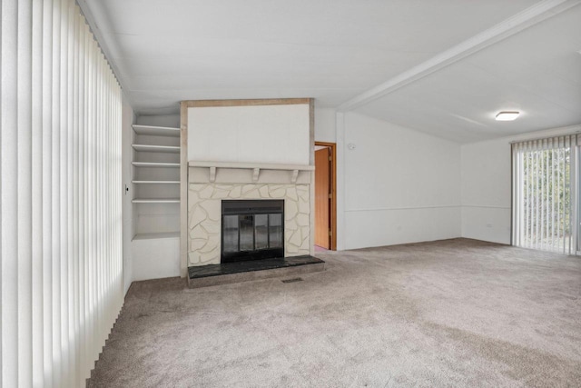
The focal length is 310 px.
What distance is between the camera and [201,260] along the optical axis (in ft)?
13.7

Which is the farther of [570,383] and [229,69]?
[229,69]

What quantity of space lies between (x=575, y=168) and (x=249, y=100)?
5.65 metres

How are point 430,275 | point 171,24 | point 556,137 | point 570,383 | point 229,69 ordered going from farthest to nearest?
1. point 556,137
2. point 430,275
3. point 229,69
4. point 171,24
5. point 570,383

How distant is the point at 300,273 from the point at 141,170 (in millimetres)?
2807

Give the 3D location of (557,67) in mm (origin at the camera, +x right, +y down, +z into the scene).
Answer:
(2915, -1376, 3338)

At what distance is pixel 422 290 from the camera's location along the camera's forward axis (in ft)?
11.5

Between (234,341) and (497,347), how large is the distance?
194 cm

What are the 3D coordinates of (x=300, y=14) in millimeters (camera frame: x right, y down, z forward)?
(81, -1392, 2383)

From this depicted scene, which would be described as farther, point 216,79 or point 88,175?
point 216,79

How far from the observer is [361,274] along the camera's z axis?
4168 millimetres

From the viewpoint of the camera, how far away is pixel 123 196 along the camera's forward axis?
3.17m

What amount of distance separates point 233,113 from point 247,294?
2510 mm

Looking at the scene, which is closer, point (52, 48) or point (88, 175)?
point (52, 48)

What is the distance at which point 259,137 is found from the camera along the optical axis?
14.8 ft

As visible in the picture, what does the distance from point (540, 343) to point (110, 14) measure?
3.96 metres

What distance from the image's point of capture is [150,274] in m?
4.05

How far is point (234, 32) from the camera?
2.55m

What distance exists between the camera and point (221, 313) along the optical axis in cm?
288

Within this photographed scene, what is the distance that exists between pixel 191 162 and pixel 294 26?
222 centimetres

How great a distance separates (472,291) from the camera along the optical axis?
11.4 ft

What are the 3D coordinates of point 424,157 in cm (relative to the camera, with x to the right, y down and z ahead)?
(294, -80, 673)

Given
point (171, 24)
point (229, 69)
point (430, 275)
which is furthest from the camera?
point (430, 275)
